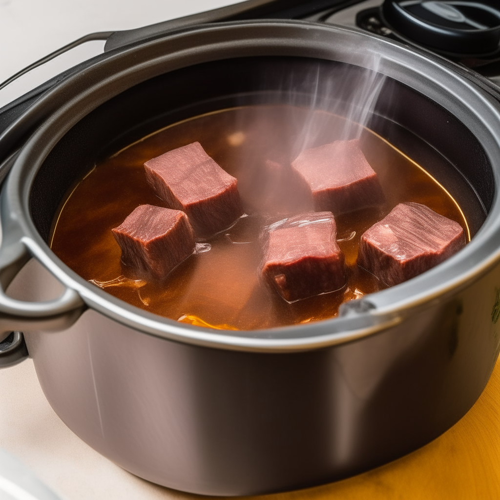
Physically, the raw beef cube at (408, 243) is about 5.5 centimeters in length.
